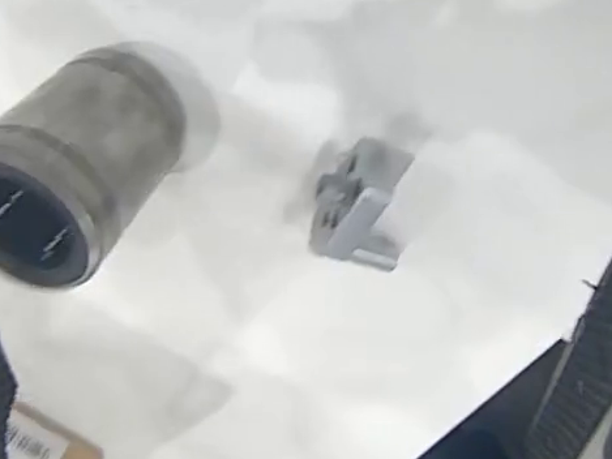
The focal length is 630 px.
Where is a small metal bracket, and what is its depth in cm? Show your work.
Pixel: (356, 192)
Opposite edges: (351, 261), (369, 139)
Apparent size = √((369 - 351)² + (261 - 139)²) = 123 px
Real size ≈ 4.1 cm
Depth = focal length · real size / apparent size = 630 · 4.1 / 123 = 21.0 cm
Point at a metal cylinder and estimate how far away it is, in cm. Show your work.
Pixel: (43, 192)
Opposite edges: (19, 102), (123, 231)
Apparent size = √((123 - 19)² + (231 - 102)²) = 166 px
Real size ≈ 4.7 cm
Depth = focal length · real size / apparent size = 630 · 4.7 / 166 = 17.8 cm
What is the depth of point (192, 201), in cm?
24.8
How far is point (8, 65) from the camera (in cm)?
23.0
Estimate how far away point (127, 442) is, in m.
0.387
